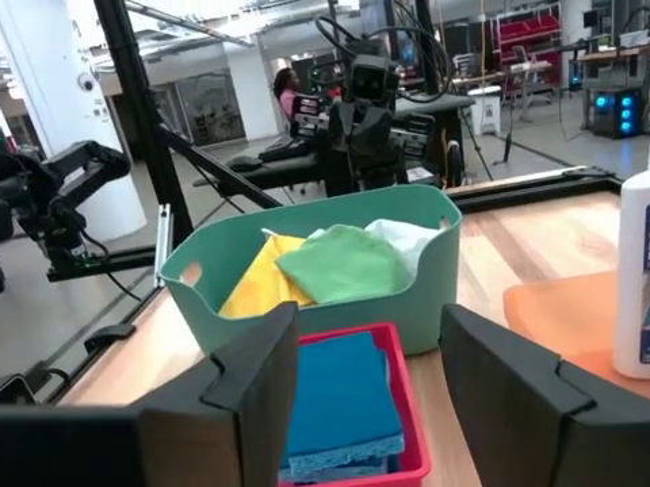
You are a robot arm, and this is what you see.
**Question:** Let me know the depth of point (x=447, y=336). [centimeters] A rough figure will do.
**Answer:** ~10 centimeters

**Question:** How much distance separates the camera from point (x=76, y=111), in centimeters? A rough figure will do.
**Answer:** ~364 centimeters

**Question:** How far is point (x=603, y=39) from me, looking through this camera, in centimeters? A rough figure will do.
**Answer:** ~478 centimeters

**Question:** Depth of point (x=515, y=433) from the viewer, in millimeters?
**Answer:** ~70 millimeters

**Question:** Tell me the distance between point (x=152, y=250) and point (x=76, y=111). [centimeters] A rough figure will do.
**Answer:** ~346 centimeters

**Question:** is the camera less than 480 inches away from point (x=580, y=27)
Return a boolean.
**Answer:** True

